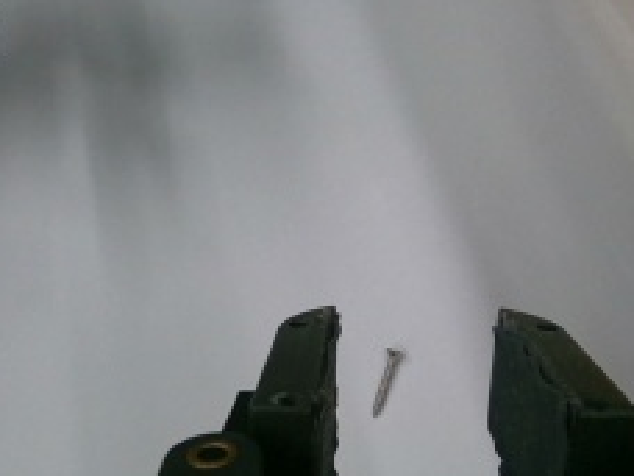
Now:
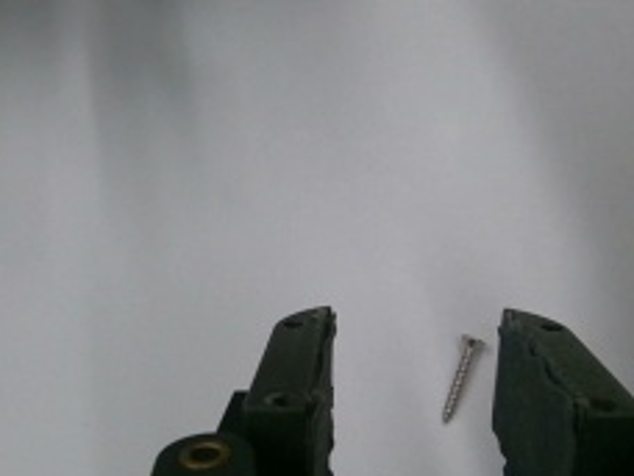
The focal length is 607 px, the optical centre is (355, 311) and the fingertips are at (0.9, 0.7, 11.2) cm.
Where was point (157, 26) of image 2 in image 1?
[143, 104]
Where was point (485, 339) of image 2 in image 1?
[403, 350]
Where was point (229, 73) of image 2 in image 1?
[203, 143]
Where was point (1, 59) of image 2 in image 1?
[11, 134]
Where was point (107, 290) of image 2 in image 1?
[104, 322]
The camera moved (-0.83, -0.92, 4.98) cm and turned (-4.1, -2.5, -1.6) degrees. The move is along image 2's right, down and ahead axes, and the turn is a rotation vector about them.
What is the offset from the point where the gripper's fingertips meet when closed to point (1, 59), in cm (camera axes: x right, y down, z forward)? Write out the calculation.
In image 1: (11, 134)
Lens distortion: small
Without the rotation = (11, 134) rotated by (4.1, 2.5, 1.6) degrees = (43, 81)
Shift in x = 43 - 1 = 42 px
Pixels from centre = 43 - 355 = -312 px
Depth = (focal length * move right - pixels from centre * move ahead) / shift = (607 * (-0.83) - (-312) * 4.98) / 42 = (-503.81 - (-1553.76)) / 42 = 1049.95 / 42 = 25.0 cm
Right of the camera ~ -14.7 cm
Down from the camera ~ -10.5 cm
Offset = (right, down, depth) - fingertips = (-14.7, -10.5, 25.0) - (0.9, 0.7, 11.2) = (-15.6, -11.2, 13.8) cm
Between the fingers? no
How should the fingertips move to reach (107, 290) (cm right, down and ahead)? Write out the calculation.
In image 1: (104, 322)
Lens distortion: small
Without the rotation = (104, 322) rotated by (4.1, 2.5, 1.6) degrees = (135, 272)
Shift in x = 135 - 107 = 28 px
Pixels from centre = 135 - 355 = -220 px
Depth = (focal length * move right - pixels from centre * move ahead) / shift = (607 * (-0.83) - (-220) * 4.98) / 28 = (-503.81 - (-1095.6)) / 28 = 591.79 / 28 = 21.1 cm
Right of the camera = (x - centre x) * depth / focal length = (107 - 355) * 21.1 / 607 = -8.6 cm
Down from the camera = (y - centre y) * depth / focal length = (290 - 311) * 21.1 / 607 = -0.7 cm
Offset = (right, down, depth) - fingertips = (-8.6, -0.7, 21.1) - (0.9, 0.7, 11.2) = (-9.5, -1.4, 9.9) cm
Between the fingers? no
